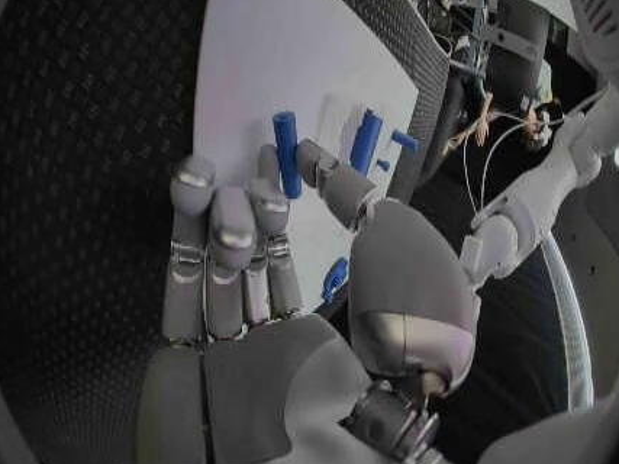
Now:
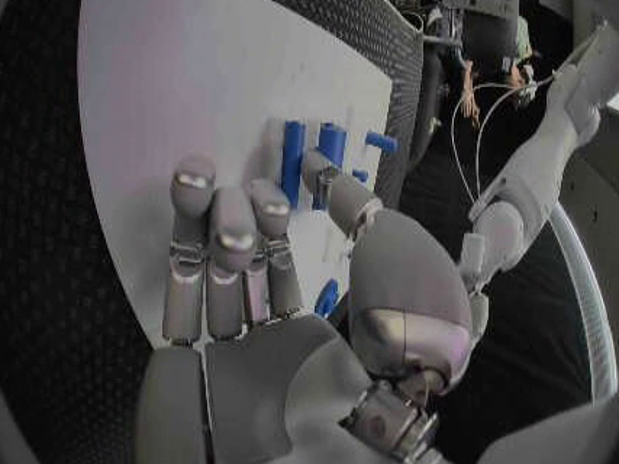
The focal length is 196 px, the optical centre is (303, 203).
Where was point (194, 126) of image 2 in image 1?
[281, 73]
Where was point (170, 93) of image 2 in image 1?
[271, 41]
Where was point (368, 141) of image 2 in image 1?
[393, 137]
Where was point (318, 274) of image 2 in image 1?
[333, 244]
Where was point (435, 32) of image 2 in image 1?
[461, 59]
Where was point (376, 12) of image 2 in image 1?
[409, 25]
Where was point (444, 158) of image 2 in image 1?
[453, 183]
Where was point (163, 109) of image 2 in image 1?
[264, 50]
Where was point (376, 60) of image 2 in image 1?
[405, 68]
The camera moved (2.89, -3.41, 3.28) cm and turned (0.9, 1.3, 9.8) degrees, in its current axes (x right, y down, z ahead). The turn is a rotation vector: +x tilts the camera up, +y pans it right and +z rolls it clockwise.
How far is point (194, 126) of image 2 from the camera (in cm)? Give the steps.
Same point in image 1: (281, 73)
Lens distortion: too large to triangulate
Estimated depth ≈ 9.4 cm
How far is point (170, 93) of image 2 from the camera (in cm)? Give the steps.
Same point in image 1: (271, 41)
Lens distortion: too large to triangulate
Estimated depth ≈ 7.8 cm
